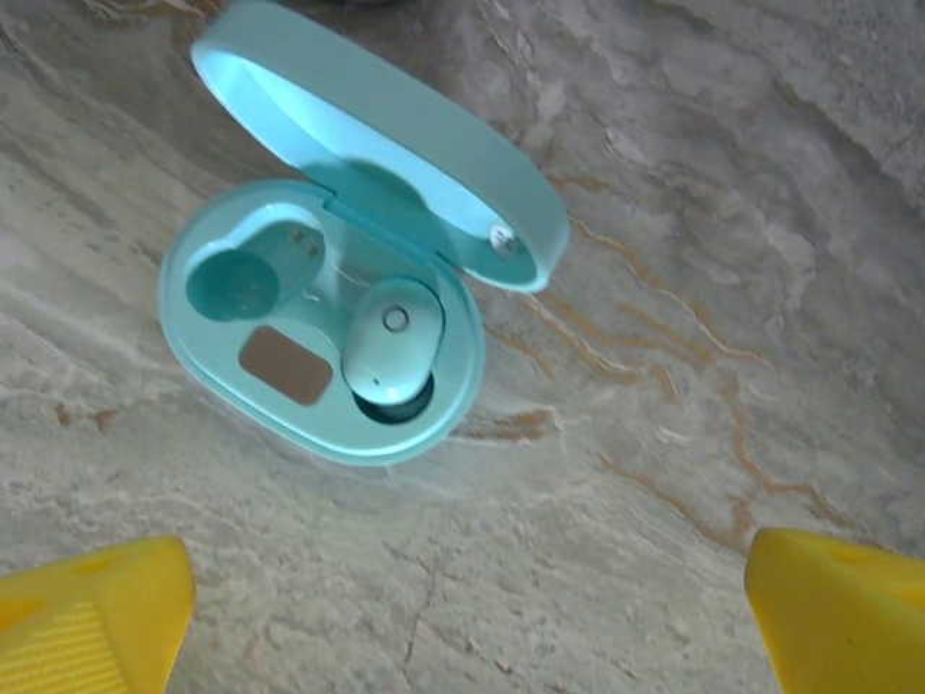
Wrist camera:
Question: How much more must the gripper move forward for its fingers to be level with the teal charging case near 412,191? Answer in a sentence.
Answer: The axial distance from the jaws to the teal charging case near 412,191 is 2.9 centimeters.

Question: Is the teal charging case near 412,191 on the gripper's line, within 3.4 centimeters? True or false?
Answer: False.

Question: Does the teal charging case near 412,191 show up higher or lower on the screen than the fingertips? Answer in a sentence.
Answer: In the frame, the teal charging case near 412,191 appears higher than the fingertips.

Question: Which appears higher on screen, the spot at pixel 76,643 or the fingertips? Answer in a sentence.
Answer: The fingertips are higher in the image.

